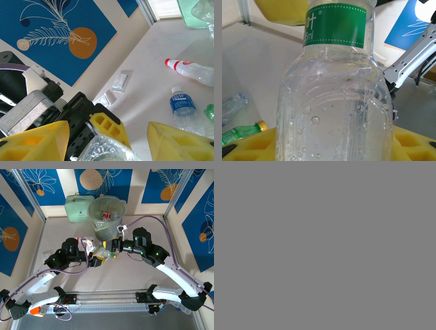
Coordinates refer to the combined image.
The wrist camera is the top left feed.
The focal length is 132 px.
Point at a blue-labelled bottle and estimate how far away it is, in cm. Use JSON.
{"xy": [182, 107], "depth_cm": 37.3}
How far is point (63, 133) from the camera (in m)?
0.084
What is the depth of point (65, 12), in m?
0.604
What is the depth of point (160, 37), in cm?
69.5
